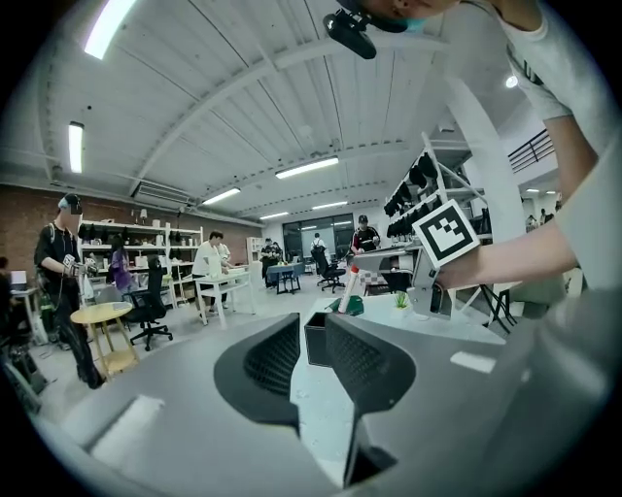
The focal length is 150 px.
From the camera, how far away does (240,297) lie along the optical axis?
3334 mm

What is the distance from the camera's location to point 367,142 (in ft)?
7.126

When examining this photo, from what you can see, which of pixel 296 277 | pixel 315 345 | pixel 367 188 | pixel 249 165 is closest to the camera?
pixel 315 345

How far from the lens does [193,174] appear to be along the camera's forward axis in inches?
91.09

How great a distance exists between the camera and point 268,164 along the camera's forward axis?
2.608 meters

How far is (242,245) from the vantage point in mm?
4963

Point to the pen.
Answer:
(349, 286)

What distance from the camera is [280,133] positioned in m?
1.846

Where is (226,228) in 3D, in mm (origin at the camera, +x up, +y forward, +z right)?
(579, 4444, -2826)

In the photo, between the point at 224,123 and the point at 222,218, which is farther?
the point at 222,218

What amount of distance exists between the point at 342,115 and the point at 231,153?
1.863m

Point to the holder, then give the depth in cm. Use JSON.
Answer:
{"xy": [316, 336], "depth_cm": 31.7}

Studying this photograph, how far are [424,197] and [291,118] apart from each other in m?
1.955

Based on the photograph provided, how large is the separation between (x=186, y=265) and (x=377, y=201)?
5850 millimetres

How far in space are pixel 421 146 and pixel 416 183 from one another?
187.0cm

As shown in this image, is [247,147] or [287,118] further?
[247,147]

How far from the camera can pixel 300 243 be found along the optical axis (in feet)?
15.704

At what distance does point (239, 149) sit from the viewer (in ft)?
6.679

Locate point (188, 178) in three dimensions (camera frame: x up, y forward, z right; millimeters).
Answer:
(1426, 2364, -2600)
